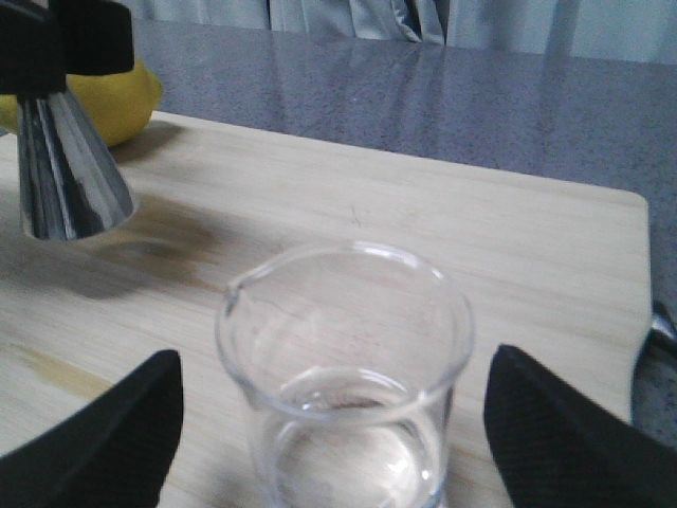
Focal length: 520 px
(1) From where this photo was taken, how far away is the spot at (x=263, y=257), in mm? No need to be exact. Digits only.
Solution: 222
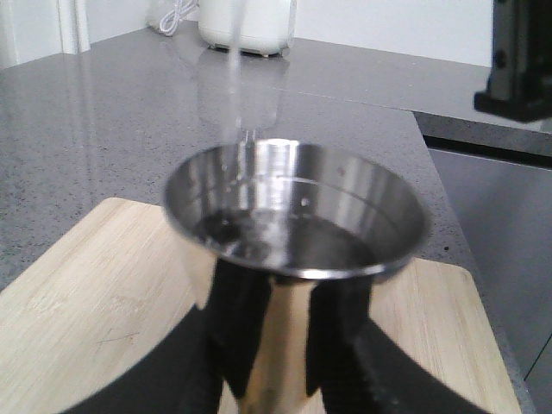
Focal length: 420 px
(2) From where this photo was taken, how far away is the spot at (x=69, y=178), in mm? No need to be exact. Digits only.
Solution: 388
